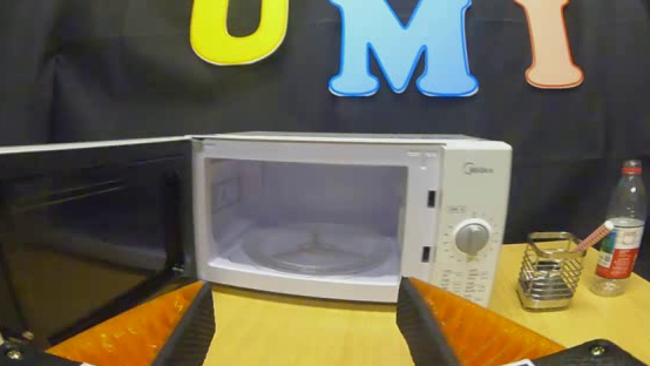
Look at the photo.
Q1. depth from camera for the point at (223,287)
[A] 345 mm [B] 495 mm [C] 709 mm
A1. B

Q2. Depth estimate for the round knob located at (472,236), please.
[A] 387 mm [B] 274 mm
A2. A

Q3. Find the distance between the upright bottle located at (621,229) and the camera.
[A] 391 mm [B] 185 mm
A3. A

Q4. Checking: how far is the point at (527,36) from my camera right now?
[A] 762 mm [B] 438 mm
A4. A

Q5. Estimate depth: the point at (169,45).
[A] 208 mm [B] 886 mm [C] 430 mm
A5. B

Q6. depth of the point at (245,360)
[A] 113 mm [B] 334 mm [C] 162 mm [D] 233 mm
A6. B

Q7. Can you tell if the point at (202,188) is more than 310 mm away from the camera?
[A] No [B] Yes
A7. B

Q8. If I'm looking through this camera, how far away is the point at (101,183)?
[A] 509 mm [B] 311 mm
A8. B

